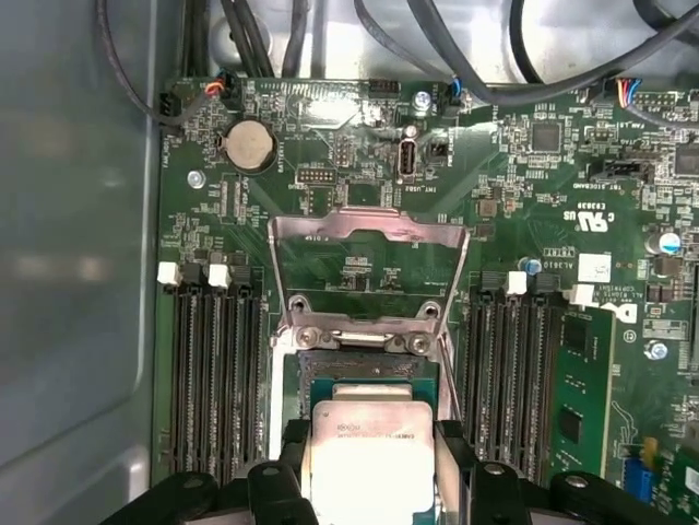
How far does point (616, 388) lie from the point of view of this shot (centimetres)? Number only. Answer: 17.8
Report the depth value at the cpu cover @ (367, 226). Measure in centimetres. Number only. Answer: 18.0
Depth of point (376, 120) from the viewer (centimetres)? Number only. Answer: 18.1
Estimate the distance between the camera and point (300, 19). Measure in centimetres. Number only. Answer: 19.7
How far back from the lens is point (576, 123) (centimetres)? Number only. Answer: 17.7
Now find how far the cpu cover @ (367, 226) is from point (576, 123). Measure in centimetres. Number only. Answer: 9.6
Could you work out the distance between point (643, 176) and point (442, 346) (centimetres)? Number only. Answer: 10.7
